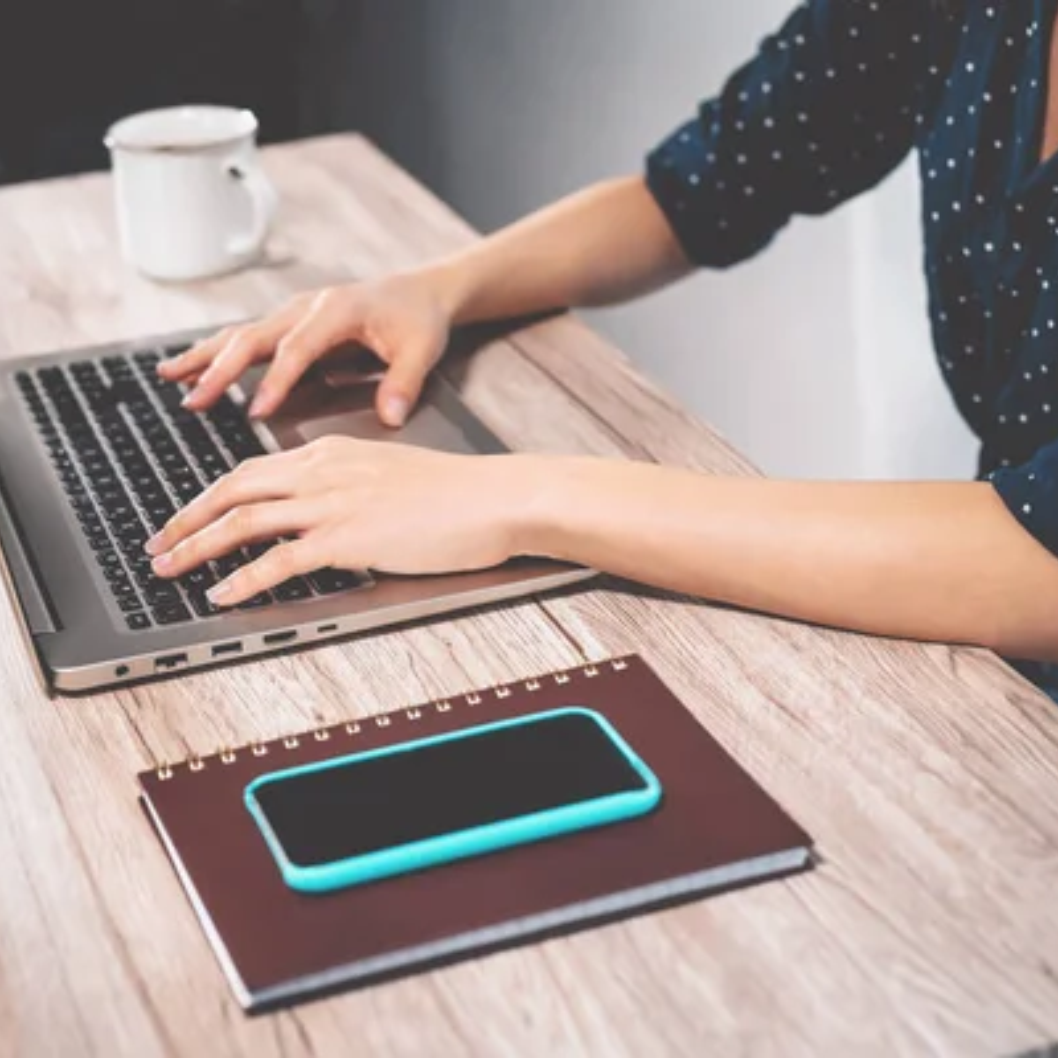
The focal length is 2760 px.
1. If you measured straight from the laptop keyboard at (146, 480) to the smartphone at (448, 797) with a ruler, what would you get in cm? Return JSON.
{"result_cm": 30}
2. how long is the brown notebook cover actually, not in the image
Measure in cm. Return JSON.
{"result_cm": 21}
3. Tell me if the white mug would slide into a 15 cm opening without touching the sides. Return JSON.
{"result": true}
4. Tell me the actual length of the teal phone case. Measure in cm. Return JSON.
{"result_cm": 14}
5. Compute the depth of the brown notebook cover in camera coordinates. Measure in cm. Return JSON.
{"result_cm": 97}
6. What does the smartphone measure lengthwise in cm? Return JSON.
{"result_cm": 14}
